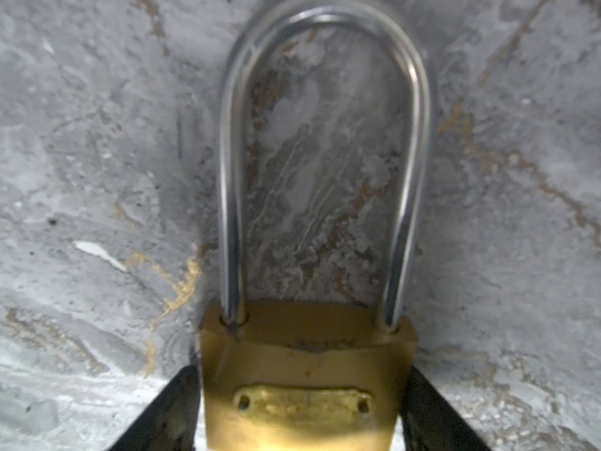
In camera coordinates, the long steel shackle located at x=323, y=22 has a depth of 5.9 centimetres.
The camera sees the brass padlock located at x=296, y=407 at a depth of 7.9 centimetres.
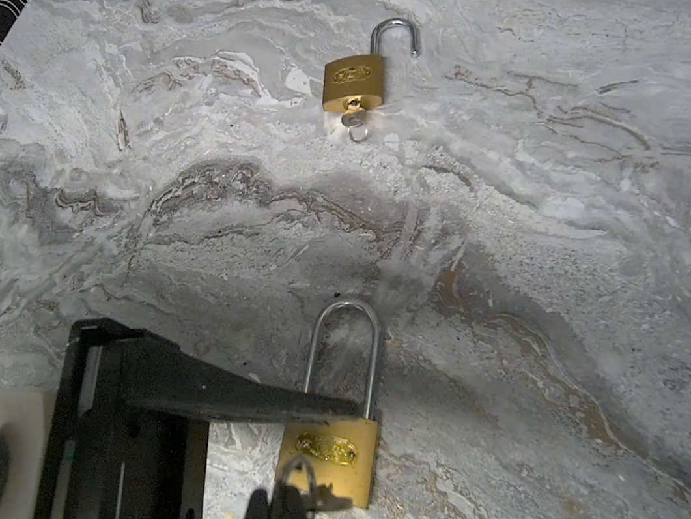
In camera coordinates, the shut padlock located at x=338, y=459 has a depth of 25.6 centimetres.
The camera sees the table located at x=620, y=223 at a depth of 29.5 centimetres.
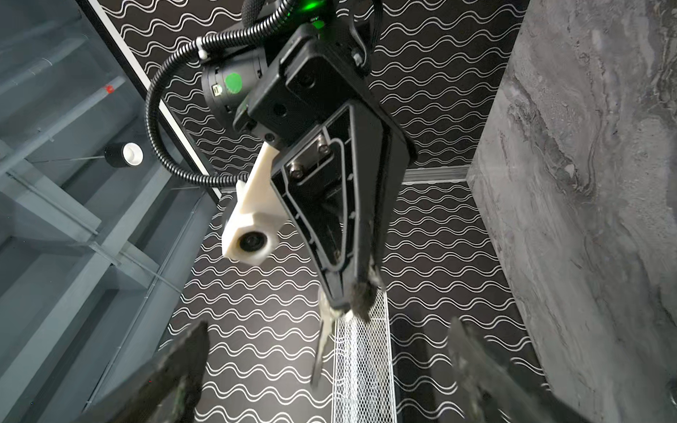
In camera coordinates, the point at x=48, y=285 has a depth of 154.4 centimetres.
The camera sees the point at x=231, y=86 at a depth of 17.5 centimetres.
